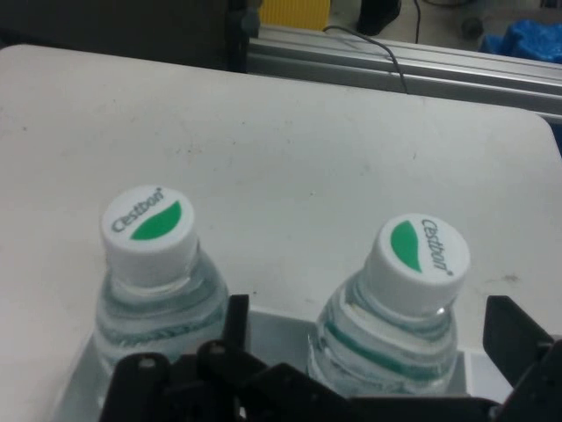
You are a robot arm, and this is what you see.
Q: What is the range offset of point 536,99 behind point 82,368? Round it.
A: Approximately 0.47 m.
Q: What is the range offset of point 368,20 behind point 73,276? Round it.
A: Approximately 1.41 m.
Q: What is the range offset of point 382,28 behind point 382,207? Round it.
A: Approximately 1.39 m.
Q: What distance separates point 49,322 from the camera? Round it.
A: It's roughly 0.36 m from the lens.
Q: What's the straight distance from point 49,322 over to point 82,368? Round it.
A: Looks like 0.10 m.
Q: Point 536,99 from point 368,20, distance? Round it.
A: Somewhere around 1.16 m.
Q: How far is point 382,28 away from point 382,207? Round it.
A: It comes to 1.54 m.
